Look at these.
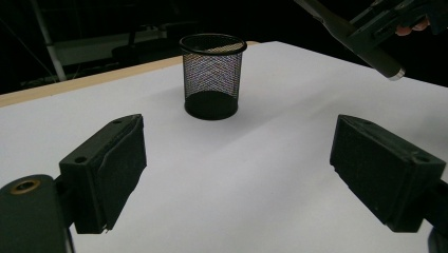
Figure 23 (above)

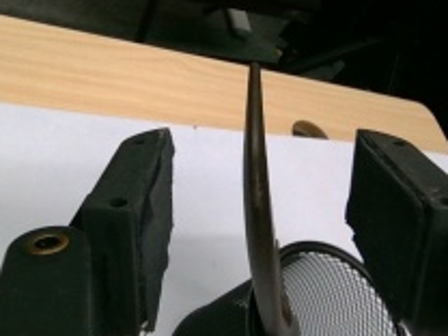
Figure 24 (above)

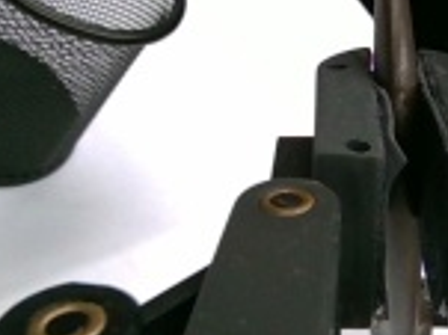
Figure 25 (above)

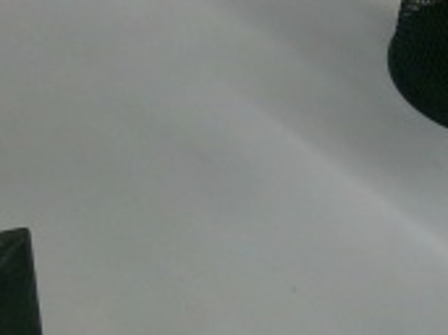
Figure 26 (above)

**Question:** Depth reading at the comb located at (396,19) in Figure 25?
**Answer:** Around 10.0 centimeters.

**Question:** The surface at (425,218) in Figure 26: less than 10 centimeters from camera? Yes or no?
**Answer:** No.

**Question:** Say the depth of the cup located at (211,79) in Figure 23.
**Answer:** Around 29.4 centimeters.

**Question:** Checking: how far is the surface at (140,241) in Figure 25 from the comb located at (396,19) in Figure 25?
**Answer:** Around 23.2 centimeters.

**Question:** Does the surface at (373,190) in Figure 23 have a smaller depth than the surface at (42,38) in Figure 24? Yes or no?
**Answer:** Yes.

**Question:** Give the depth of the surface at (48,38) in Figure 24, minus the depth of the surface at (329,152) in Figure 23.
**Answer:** 8.5 centimeters.

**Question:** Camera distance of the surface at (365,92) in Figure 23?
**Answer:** Around 43.5 centimeters.

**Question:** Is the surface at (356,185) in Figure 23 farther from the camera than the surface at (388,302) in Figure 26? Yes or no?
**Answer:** No.

